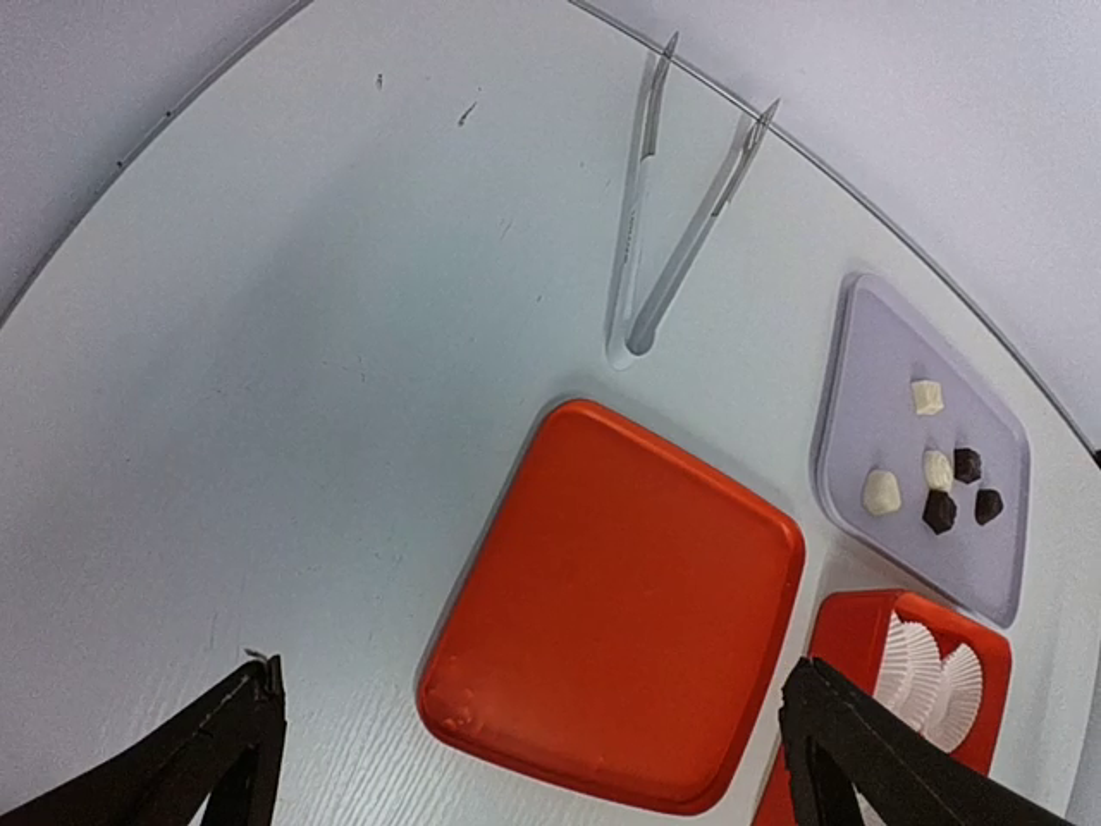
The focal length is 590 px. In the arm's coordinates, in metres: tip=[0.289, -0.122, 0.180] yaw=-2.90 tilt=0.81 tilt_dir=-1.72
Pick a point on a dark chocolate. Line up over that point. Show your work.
Dark chocolate: pixel (938, 515)
Spot straight below the gripper: (390, 621)
Gap right in the image ≈ 0.395 m
Gap up in the image ≈ 0.049 m
Image right, in the arm's axes = (cos(yaw), sin(yaw)) = (cos(-2.90), sin(-2.90)) = (-0.971, -0.239)
Image up, in the arm's axes = (-sin(yaw), cos(yaw)) = (0.239, -0.971)
Move = gap right × image right + gap up × image up = 0.395 × (-0.971, -0.239) + 0.049 × (0.239, -0.971) = (-0.372, -0.142) m
New position = tip + move = (0.289, -0.122) + (-0.372, -0.142) = (-0.083, -0.264) m
Distance to move = √((-0.372)² + (-0.142)²) = 0.398 m
Lined up before moving (within 0.02 m)? 0.398 ≥ 0.02, so no
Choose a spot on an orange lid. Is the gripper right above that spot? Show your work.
Orange lid: pixel (602, 663)
Spot straight below the gripper: (390, 621)
Gap right in the image ≈ 0.107 m
Gap up in the image ≈ -0.023 m
Image right, in the arm's axes = (cos(yaw), sin(yaw)) = (cos(-2.90), sin(-2.90)) = (-0.971, -0.239)
Image up, in the arm's axes = (-sin(yaw), cos(yaw)) = (0.239, -0.971)
Move = gap right × image right + gap up × image up = 0.107 × (-0.971, -0.239) + (-0.023) × (0.239, -0.971) = (-0.109, -0.003) m
New position = tip + move = (0.289, -0.122) + (-0.109, -0.003) = (0.180, -0.125) m
Distance to move = √((-0.109)² + (-0.003)²) = 0.109 m
Lined up (within 0.02 m)? 0.109 ≥ 0.02, so no
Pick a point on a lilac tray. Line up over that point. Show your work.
Lilac tray: pixel (888, 348)
Spot straight below the gripper: (390, 621)
Gap right in the image ≈ 0.374 m
Gap up in the image ≈ 0.187 m
Image right, in the arm's axes = (cos(yaw), sin(yaw)) = (cos(-2.90), sin(-2.90)) = (-0.971, -0.239)
Image up, in the arm's axes = (-sin(yaw), cos(yaw)) = (0.239, -0.971)
Move = gap right × image right + gap up × image up = 0.374 × (-0.971, -0.239) + 0.187 × (0.239, -0.971) = (-0.318, -0.271) m
New position = tip + move = (0.289, -0.122) + (-0.318, -0.271) = (-0.029, -0.393) m
Distance to move = √((-0.318)² + (-0.271)²) = 0.418 m
Lined up before moving (within 0.02 m)? 0.418 ≥ 0.02, so no
